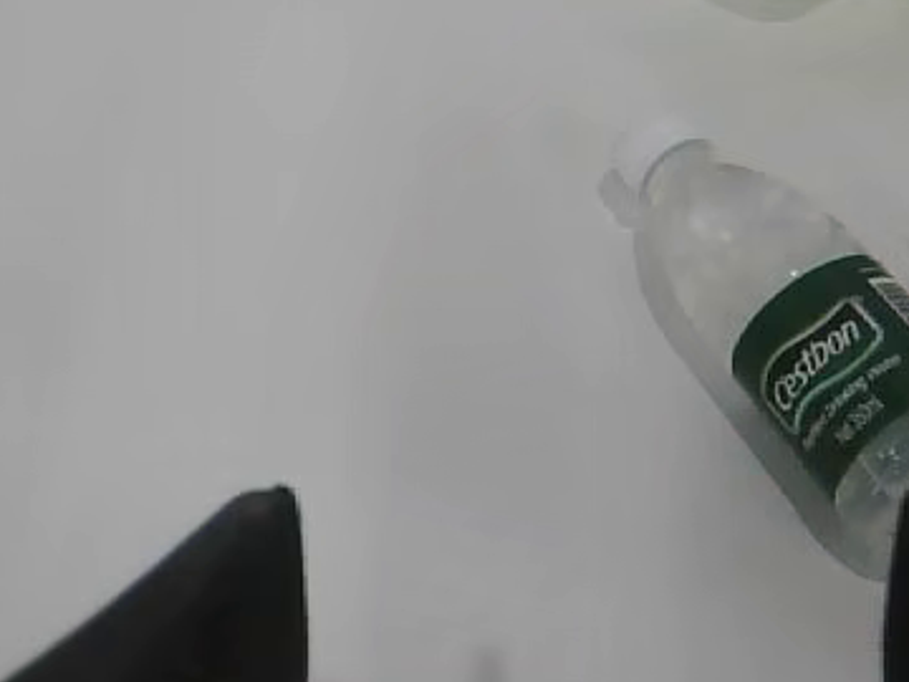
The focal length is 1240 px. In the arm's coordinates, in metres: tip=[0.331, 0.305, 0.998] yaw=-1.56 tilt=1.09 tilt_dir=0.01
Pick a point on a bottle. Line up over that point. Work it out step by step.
Bottle: at (874, 395)
Where the gripper would land: below the image
Offset right in the image ≈ 0.083 m
Offset up in the image ≈ 0.144 m
Image right, in the arm's axes = (cos(yaw), sin(yaw)) = (cos(-1.56), sin(-1.56)) = (0.011, -1.000)
Image up, in the arm's axes = (-sin(yaw), cos(yaw)) = (1.000, 0.011)
Move = offset right × image right + offset up × image up = 0.083 × (0.011, -1.000) + 0.144 × (1.000, 0.011) = (0.145, -0.081) m
New position = tip + move = (0.331, 0.305) + (0.145, -0.081) = (0.476, 0.224) m
Length of the move = √(0.145² + (-0.081)²) = 0.166 m
Lined up to begin with (within 0.02 m)? 0.166 ≥ 0.02, so no
